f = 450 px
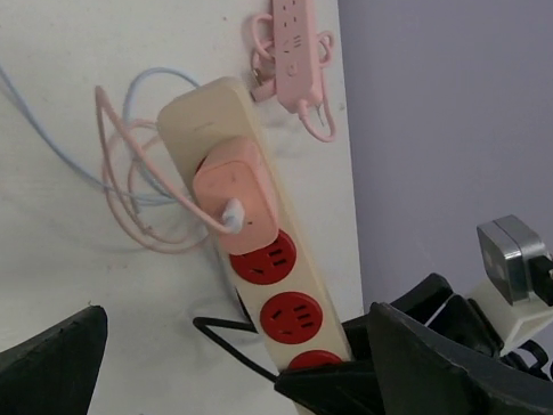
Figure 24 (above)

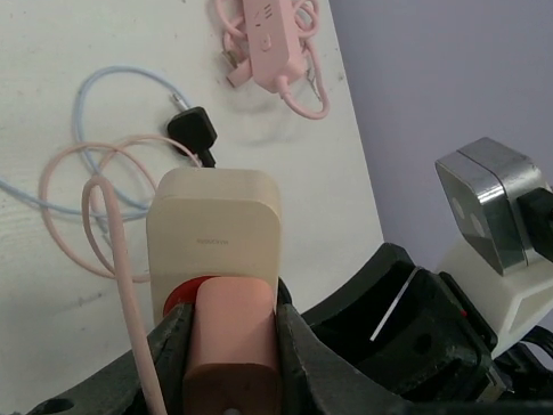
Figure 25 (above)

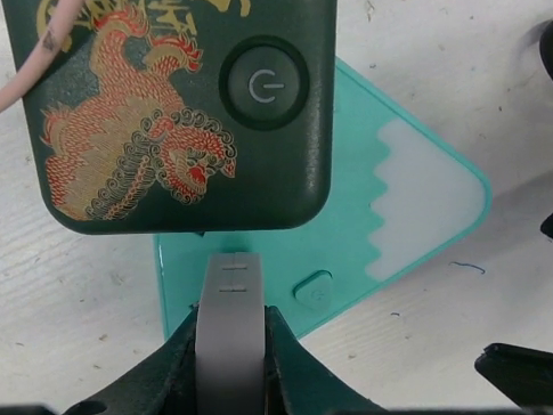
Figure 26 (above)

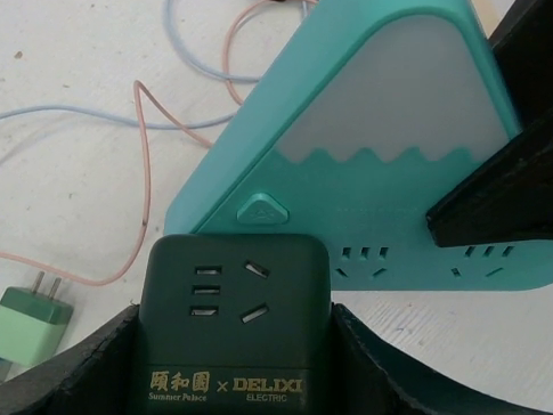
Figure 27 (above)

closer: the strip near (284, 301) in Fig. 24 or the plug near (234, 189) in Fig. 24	The plug.
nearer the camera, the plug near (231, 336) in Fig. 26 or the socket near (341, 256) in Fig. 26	The plug.
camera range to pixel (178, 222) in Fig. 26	9.1 cm.
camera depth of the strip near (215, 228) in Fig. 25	14.4 cm.
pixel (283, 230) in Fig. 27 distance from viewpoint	13.7 cm.
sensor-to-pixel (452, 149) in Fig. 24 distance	68.5 cm.
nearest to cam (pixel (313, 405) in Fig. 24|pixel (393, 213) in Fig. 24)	Pixel (313, 405) in Fig. 24.
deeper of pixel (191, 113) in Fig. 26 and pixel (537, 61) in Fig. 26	Pixel (537, 61) in Fig. 26.
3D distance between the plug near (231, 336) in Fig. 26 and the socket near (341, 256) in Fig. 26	6.7 cm.
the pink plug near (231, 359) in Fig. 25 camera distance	11.4 cm.
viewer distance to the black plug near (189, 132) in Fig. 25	38.1 cm.
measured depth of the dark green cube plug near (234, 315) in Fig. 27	12.0 cm.
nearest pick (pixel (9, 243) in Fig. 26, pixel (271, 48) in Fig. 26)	Pixel (271, 48) in Fig. 26.
